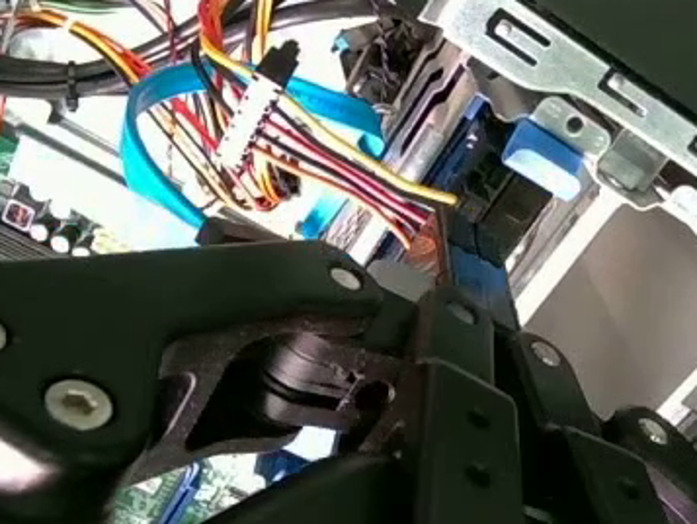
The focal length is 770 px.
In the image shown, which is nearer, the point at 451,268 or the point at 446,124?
the point at 451,268

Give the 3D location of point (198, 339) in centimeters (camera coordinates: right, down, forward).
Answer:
(-1.7, 0.9, 9.1)

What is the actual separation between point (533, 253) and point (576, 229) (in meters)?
0.012

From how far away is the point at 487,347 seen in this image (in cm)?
11.7

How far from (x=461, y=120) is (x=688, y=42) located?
0.051 metres

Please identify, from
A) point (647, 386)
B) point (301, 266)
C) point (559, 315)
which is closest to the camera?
point (301, 266)

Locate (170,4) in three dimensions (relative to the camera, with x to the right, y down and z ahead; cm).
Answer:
(-6.6, -9.6, 30.1)

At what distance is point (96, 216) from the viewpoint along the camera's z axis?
0.329 meters

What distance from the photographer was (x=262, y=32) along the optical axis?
240 mm

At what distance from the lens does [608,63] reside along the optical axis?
0.464ft

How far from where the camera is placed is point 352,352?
0.111 meters

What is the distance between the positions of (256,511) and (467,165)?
0.110 metres

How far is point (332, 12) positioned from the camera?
0.236 metres

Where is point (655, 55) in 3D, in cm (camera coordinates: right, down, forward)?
(5.5, -3.7, 13.7)

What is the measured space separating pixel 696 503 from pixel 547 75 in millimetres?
80

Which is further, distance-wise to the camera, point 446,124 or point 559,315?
point 559,315

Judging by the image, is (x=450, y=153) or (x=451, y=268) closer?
(x=451, y=268)

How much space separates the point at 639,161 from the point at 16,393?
140 millimetres

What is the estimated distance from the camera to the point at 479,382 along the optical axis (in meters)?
0.100

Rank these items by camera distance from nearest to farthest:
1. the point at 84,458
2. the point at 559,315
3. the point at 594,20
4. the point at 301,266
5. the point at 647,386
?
the point at 84,458, the point at 301,266, the point at 594,20, the point at 647,386, the point at 559,315

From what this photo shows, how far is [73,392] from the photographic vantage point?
7.2 centimetres

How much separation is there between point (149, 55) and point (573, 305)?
0.179 meters

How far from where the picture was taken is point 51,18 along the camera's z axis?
0.257 m
